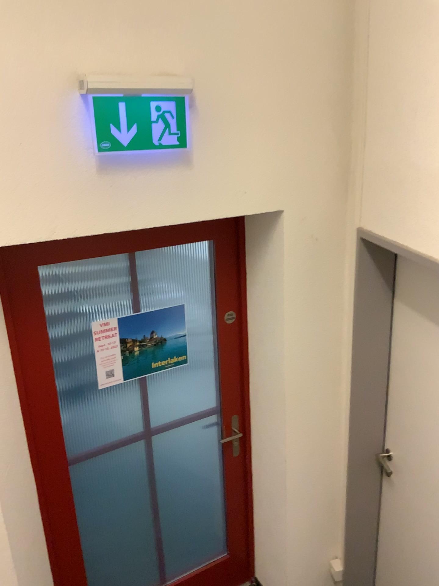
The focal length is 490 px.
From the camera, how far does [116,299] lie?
2051 mm

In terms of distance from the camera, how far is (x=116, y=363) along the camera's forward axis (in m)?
2.05

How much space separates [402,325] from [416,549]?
34.6 inches

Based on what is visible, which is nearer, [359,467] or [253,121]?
[253,121]

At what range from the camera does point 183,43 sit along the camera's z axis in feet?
5.04

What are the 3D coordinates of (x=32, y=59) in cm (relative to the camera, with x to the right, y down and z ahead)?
(-51, -62, 134)

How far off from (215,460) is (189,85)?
1.78 m

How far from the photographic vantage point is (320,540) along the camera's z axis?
2428 millimetres

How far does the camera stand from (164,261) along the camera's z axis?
3160mm

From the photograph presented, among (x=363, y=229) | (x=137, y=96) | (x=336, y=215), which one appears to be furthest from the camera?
(x=336, y=215)

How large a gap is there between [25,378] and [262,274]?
1040 mm

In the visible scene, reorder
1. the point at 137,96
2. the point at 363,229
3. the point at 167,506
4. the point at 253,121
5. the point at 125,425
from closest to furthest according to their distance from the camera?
the point at 137,96 < the point at 253,121 < the point at 363,229 < the point at 125,425 < the point at 167,506

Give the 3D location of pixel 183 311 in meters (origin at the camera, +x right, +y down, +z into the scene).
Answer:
(-0.17, 0.12, 2.29)

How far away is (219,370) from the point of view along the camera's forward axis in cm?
235

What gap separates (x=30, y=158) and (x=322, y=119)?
1090mm

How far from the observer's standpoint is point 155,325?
2092 mm

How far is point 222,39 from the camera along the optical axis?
1606mm

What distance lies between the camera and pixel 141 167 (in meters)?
1.56

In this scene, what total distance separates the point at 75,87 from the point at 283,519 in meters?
2.14

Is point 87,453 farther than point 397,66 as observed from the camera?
Yes

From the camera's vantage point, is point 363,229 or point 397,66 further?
point 363,229

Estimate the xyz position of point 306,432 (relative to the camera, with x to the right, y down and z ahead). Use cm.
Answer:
(40, 66, 222)

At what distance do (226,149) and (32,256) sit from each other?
794mm
